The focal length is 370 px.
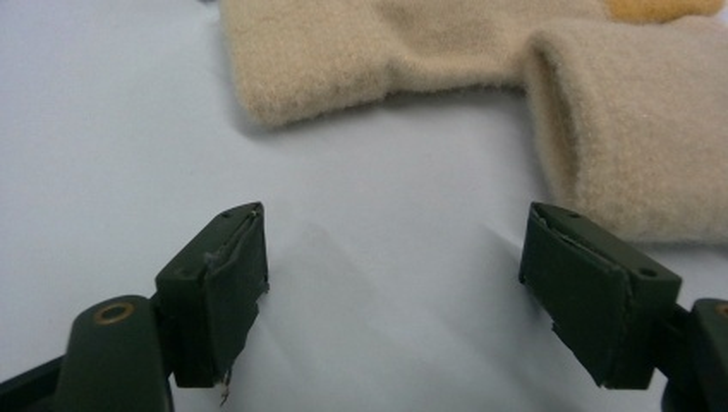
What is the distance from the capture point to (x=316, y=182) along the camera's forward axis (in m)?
0.126

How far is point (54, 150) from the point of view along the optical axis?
132mm

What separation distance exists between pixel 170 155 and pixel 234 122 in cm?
2.5

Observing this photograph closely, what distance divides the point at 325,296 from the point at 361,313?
1.1cm

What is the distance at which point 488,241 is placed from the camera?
0.116 m

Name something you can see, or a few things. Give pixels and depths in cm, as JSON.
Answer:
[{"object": "beige cuffs", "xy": [361, 59], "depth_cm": 12.3}]

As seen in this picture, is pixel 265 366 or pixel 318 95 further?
pixel 318 95

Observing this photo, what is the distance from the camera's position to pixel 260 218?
89 millimetres

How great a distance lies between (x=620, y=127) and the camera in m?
0.097

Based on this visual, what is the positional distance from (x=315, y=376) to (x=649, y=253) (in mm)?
108

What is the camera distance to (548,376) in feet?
0.307

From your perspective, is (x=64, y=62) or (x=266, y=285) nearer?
(x=266, y=285)

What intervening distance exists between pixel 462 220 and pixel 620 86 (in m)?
0.058

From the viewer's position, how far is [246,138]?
135 millimetres

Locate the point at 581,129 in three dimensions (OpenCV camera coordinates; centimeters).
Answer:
(5.8, -2.0, 9.9)

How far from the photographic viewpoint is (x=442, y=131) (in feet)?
0.447

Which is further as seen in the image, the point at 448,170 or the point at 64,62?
the point at 64,62

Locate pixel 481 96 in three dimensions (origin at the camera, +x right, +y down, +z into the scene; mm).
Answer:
(46, -42, 144)
